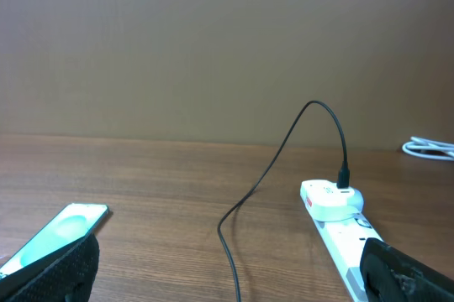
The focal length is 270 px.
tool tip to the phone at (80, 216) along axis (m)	0.24
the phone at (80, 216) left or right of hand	left
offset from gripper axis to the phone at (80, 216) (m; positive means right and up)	[-0.22, -0.18]
